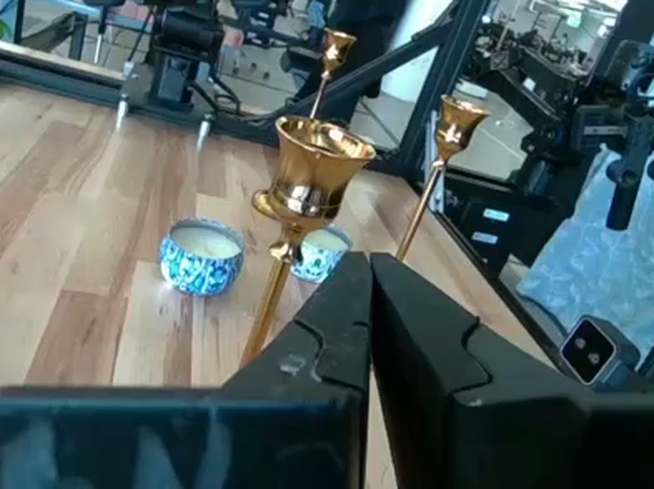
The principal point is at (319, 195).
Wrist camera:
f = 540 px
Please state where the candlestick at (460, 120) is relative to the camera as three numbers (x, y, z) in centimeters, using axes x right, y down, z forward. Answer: [8.8, -4.6, 33.3]
